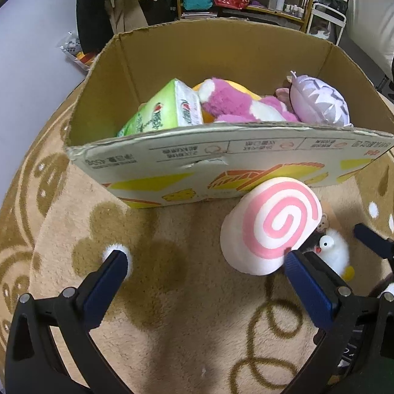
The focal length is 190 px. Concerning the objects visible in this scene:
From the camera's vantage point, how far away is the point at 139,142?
0.072 metres

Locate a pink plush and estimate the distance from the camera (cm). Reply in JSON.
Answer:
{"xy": [240, 106], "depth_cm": 11.5}

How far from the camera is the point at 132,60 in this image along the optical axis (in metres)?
0.150

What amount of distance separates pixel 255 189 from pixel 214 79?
0.273ft

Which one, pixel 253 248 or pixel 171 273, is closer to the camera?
pixel 253 248

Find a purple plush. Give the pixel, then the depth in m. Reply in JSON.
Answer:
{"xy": [317, 99], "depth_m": 0.108}

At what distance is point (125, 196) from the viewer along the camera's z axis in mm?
134

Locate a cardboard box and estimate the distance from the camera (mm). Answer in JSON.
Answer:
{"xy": [227, 148], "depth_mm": 86}

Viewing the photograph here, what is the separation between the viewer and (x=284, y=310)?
134mm

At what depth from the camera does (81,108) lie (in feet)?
0.280

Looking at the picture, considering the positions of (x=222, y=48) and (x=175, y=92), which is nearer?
(x=175, y=92)

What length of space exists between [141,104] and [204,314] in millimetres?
245

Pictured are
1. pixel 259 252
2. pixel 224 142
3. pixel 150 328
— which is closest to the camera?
pixel 224 142

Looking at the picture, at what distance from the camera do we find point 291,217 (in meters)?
0.117

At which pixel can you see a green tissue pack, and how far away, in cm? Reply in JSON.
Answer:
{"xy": [163, 108], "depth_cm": 9.8}

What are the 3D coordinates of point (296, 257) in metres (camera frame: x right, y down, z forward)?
(0.056, 0.035, 0.092)

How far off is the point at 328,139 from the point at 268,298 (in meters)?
0.137

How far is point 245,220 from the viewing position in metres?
0.116

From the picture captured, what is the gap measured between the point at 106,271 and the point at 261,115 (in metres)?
0.138

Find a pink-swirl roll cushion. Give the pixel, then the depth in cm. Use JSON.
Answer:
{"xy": [269, 224], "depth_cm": 11.5}

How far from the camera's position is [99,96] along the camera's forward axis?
10.6 cm

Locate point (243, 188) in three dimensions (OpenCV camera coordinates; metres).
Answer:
(0.037, -0.007, 0.149)
